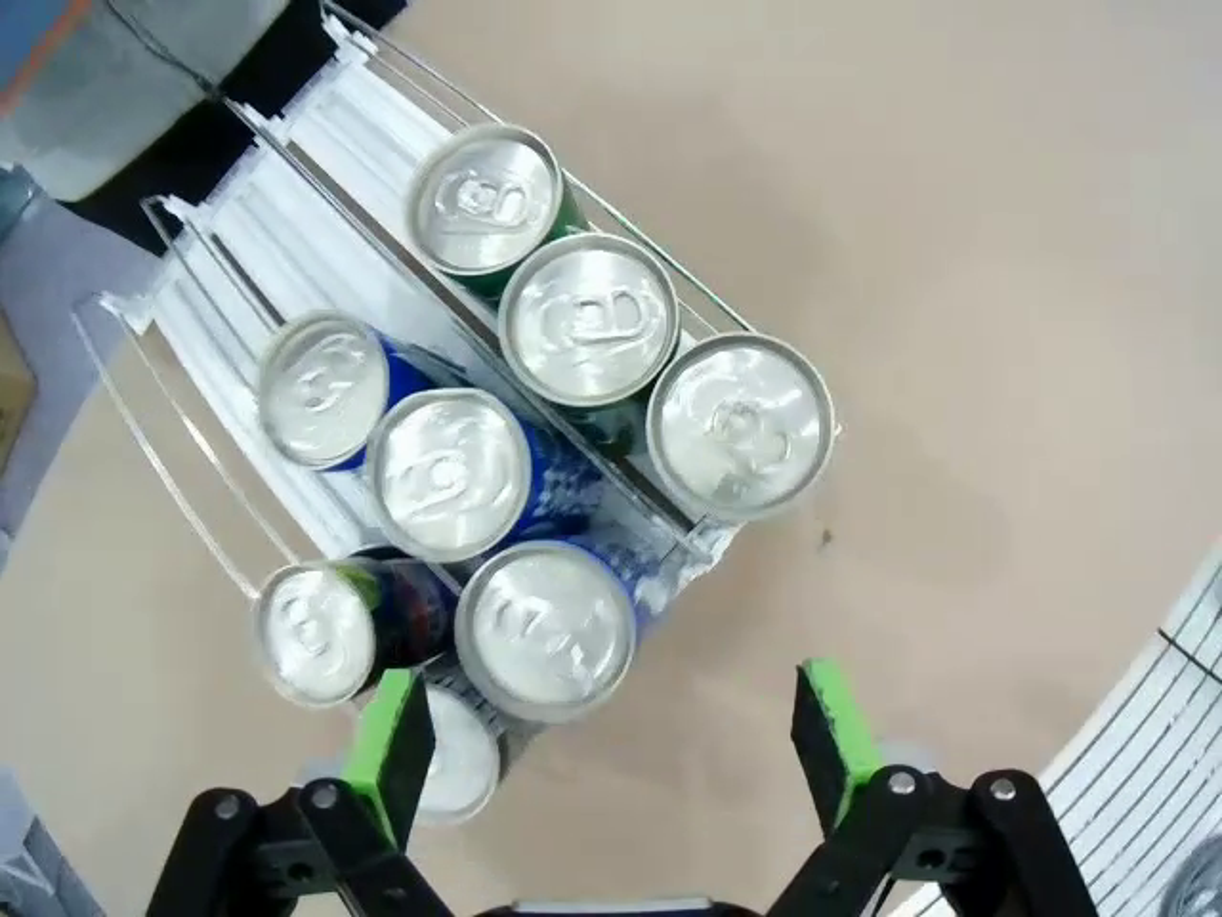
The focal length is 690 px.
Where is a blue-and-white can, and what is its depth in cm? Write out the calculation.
Pixel: (468, 478)
Edge pixels: (462, 389), (502, 542)
Size in the image = sqrt((502 - 462)^2 + (542 - 389)^2) = 158 px
Real size ≈ 4.6 cm
Depth = focal length * real size / size in the image = 690 * 4.6 / 158 = 20.1 cm
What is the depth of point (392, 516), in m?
0.201
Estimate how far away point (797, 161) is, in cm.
32.8
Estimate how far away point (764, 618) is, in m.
0.322
